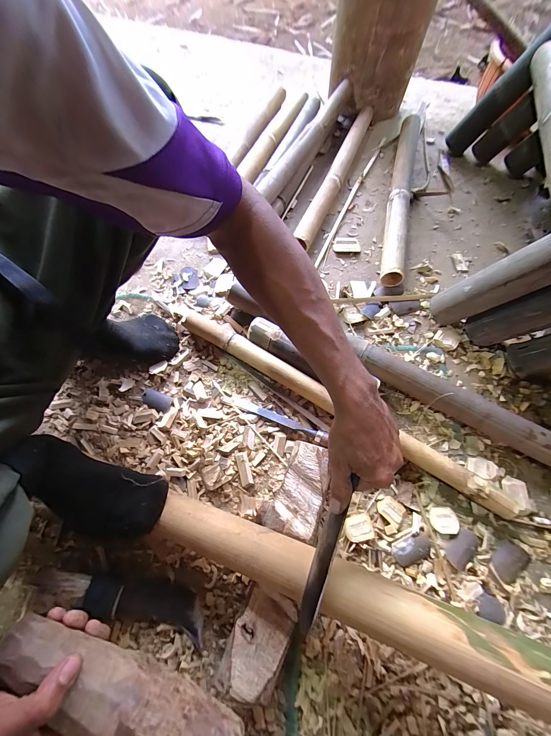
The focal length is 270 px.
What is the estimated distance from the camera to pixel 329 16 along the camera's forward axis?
1408 mm

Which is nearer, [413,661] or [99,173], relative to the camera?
[99,173]

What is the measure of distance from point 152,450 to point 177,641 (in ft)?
0.91

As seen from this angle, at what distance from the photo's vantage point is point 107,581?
39.7 cm

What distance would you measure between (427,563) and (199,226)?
556 mm

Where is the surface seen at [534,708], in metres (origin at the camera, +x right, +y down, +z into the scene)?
(0.258, 0.339, 0.271)

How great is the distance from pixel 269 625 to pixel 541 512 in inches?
18.46

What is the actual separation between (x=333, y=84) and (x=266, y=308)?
1.00m

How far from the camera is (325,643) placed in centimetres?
39.1

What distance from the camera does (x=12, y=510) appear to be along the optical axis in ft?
0.88

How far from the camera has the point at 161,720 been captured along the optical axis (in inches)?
10.05

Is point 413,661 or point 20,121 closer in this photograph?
point 20,121

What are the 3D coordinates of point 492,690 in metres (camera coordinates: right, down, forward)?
(0.225, 0.333, 0.282)

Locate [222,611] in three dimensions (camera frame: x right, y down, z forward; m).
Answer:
(-0.080, 0.366, 0.410)

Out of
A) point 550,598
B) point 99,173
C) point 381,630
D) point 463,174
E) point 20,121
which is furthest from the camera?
point 463,174

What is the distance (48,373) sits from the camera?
35.6cm

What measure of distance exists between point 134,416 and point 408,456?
50.4cm

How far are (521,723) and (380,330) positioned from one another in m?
0.60

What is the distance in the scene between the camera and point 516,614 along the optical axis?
398mm

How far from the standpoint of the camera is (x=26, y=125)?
0.15 m

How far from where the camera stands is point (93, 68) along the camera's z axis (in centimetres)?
15.3

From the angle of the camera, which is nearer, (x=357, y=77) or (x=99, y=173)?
(x=99, y=173)

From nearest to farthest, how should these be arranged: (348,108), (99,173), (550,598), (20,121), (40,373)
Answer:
(20,121)
(99,173)
(40,373)
(550,598)
(348,108)
